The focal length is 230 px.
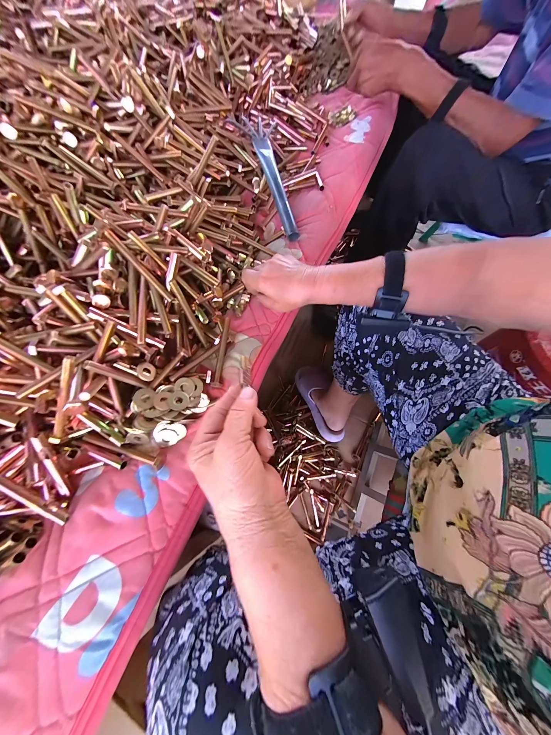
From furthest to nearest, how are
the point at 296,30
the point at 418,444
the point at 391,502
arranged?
the point at 296,30 → the point at 391,502 → the point at 418,444

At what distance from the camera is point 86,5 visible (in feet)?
1.539

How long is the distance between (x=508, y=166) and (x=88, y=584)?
1017mm

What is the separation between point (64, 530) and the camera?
249 millimetres

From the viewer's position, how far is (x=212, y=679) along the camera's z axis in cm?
16.8

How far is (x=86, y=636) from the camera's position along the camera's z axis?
0.705ft

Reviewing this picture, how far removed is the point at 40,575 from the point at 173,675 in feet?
0.579

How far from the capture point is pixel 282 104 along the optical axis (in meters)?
0.540

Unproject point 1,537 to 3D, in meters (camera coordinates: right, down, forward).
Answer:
(-0.298, 0.185, 0.255)

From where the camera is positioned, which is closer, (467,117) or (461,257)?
(461,257)

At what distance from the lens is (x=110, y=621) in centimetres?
22.2

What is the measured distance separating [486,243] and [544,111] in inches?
17.20

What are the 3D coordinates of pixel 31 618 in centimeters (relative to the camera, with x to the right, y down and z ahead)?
(-22.7, 23.4, 21.9)

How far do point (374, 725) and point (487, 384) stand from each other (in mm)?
368

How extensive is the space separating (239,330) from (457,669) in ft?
1.377

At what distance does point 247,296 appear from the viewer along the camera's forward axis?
38.2 cm

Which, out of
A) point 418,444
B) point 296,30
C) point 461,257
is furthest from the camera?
point 296,30

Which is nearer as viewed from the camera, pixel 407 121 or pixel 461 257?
pixel 461 257

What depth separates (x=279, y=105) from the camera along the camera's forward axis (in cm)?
53.7

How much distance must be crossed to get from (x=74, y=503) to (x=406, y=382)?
1.547ft

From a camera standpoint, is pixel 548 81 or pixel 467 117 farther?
pixel 467 117

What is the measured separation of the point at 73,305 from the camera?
0.257 metres

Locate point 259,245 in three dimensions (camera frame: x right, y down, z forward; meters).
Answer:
(-0.029, -0.212, 0.409)
